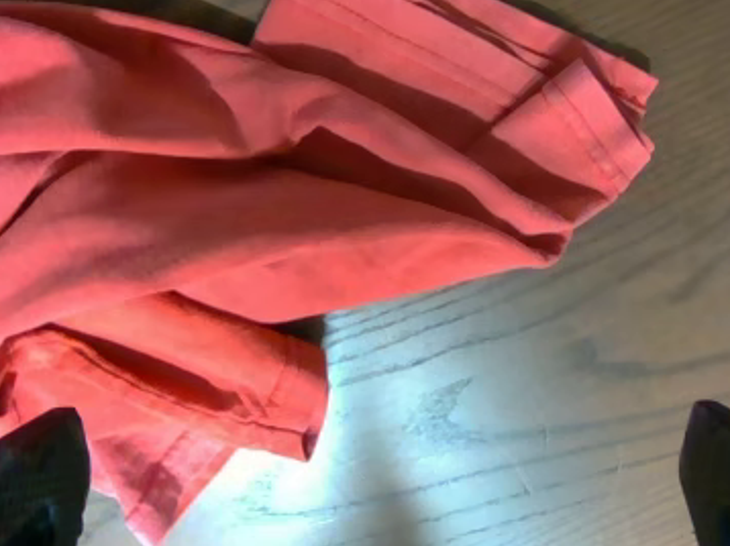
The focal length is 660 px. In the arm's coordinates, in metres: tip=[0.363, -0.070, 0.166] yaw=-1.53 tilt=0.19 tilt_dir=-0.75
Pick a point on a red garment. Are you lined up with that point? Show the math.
Red garment: pixel (62, 188)
Where the gripper would land: (325, 201)
Error right in the picture: about -0.085 m
Error up in the picture: about 0.008 m
Picture right, in the arm's axes = (cos(yaw), sin(yaw)) = (cos(-1.53), sin(-1.53)) = (0.041, -0.999)
Picture up, in the arm's axes = (-sin(yaw), cos(yaw)) = (0.999, 0.041)
Move = error right * picture right + error up * picture up = -0.085 * (0.041, -0.999) + 0.008 * (0.999, 0.041) = (0.005, 0.085) m
Target = tip + move = (0.363, -0.070) + (0.005, 0.085) = (0.368, 0.015) m
Distance to move = sqrt(0.005^2 + 0.085^2) = 0.085 m
Lined up (within 0.02 m)? 0.085 >= 0.02, so no
